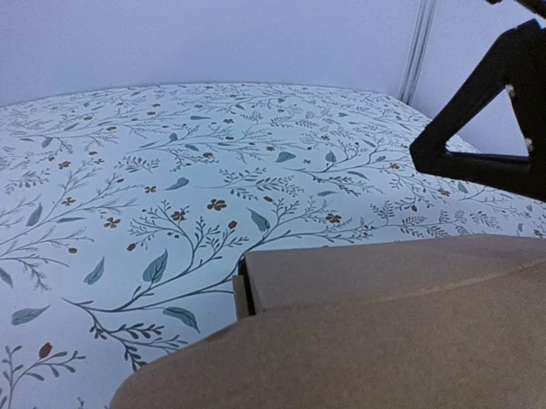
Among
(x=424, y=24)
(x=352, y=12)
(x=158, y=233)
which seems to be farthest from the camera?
(x=424, y=24)

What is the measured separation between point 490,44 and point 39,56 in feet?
3.21

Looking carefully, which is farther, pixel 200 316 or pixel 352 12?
pixel 352 12

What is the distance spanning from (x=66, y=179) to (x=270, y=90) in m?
0.43

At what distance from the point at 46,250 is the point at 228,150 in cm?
22.7

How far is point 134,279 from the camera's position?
178mm

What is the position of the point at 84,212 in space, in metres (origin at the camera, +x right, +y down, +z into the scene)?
(-0.165, 0.011, 0.223)

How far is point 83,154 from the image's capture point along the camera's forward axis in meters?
0.30

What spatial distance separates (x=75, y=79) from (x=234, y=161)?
459 millimetres

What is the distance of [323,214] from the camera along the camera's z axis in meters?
0.26

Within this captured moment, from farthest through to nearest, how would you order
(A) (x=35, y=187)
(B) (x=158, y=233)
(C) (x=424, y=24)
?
(C) (x=424, y=24), (A) (x=35, y=187), (B) (x=158, y=233)

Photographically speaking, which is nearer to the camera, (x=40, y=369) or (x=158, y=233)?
(x=40, y=369)

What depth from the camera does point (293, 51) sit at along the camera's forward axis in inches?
23.84

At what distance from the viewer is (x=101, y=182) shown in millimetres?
261

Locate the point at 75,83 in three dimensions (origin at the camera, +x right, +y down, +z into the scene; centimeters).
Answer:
(-41.4, -24.8, 49.0)

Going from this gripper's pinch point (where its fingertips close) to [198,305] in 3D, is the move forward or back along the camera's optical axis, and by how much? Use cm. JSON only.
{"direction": "forward", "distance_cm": 7.9}

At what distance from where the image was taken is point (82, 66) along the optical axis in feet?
1.56

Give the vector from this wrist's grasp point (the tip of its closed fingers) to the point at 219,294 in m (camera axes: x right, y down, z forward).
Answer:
(-0.033, 0.009, 0.088)

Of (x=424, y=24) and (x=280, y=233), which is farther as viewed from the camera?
(x=424, y=24)

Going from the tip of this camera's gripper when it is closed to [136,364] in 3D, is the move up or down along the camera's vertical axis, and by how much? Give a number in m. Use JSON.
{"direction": "down", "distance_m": 0.038}

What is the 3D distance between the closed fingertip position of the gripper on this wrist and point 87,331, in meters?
0.12

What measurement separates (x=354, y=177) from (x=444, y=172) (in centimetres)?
20.0

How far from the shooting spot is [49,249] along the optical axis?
0.601ft

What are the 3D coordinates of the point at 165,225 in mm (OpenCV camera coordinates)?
(-85, 20, 225)

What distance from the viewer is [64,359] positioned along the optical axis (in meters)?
0.12

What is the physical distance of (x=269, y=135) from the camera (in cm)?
38.9

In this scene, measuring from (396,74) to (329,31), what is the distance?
250 millimetres
